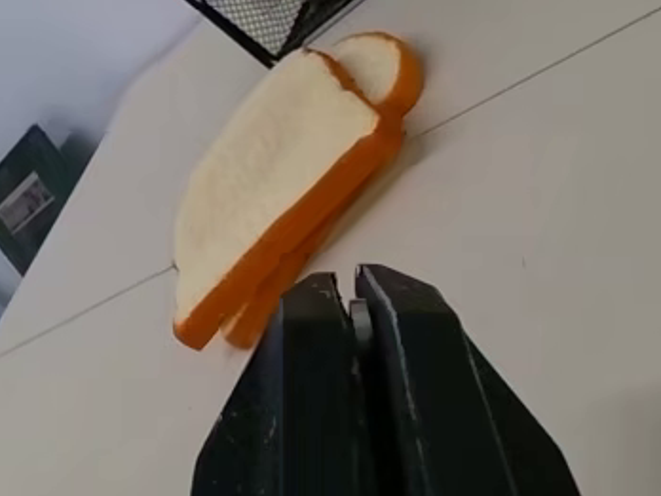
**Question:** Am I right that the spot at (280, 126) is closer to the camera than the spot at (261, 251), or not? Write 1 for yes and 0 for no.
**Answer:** 0

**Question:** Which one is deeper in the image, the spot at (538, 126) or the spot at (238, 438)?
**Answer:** The spot at (538, 126)

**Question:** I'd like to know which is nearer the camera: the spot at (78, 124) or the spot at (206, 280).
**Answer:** The spot at (206, 280)

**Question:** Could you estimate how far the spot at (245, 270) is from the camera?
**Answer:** Approx. 280 mm

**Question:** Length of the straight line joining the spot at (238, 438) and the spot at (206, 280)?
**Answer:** Approx. 221 mm

